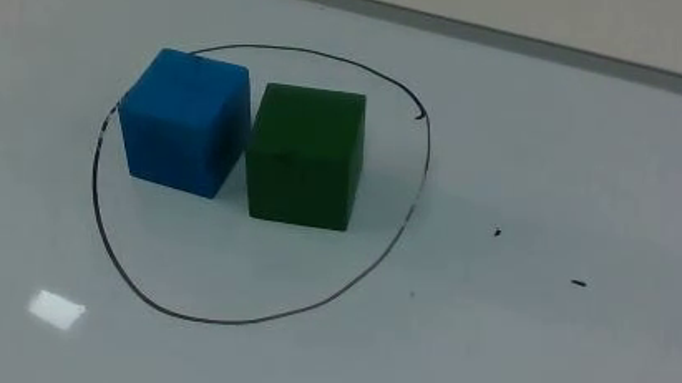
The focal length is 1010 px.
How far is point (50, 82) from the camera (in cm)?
59.3
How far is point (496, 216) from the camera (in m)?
0.505
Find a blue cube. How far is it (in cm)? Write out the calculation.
Location: (183, 123)
Endpoints: (167, 187), (199, 56)
Size in the image = √((199 − 167)² + (187 − 56)²) = 135 px
Actual size ≈ 6.9 cm
Distance = focal length × actual size / size in the image = 1010 × 6.9 / 135 = 51.6 cm
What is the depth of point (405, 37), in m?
0.604
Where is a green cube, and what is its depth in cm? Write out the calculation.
Location: (306, 155)
Endpoints: (294, 225), (314, 89)
Size in the image = √((314 − 294)² + (225 − 89)²) = 137 px
Actual size ≈ 6.8 cm
Distance = focal length × actual size / size in the image = 1010 × 6.8 / 137 = 50.1 cm
